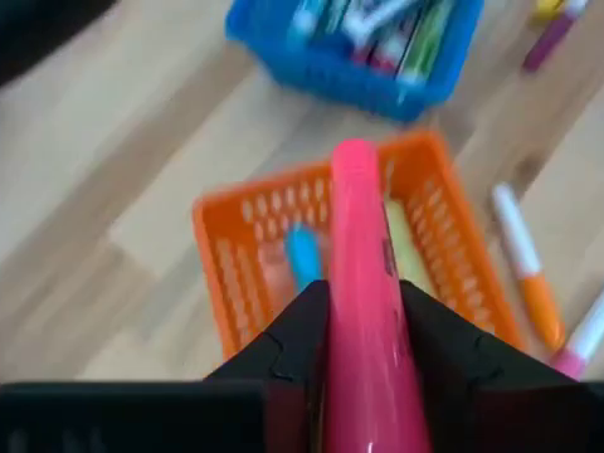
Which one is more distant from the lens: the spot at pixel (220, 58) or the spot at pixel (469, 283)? The spot at pixel (220, 58) is the farther one.
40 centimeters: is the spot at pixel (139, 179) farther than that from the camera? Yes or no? No
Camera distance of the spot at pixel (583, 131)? I'd say 23.0 centimeters.
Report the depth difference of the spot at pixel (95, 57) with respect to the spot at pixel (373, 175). It's 14.4 centimeters farther away.
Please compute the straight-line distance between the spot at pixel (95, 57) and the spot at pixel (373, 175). About 23.1 centimeters.
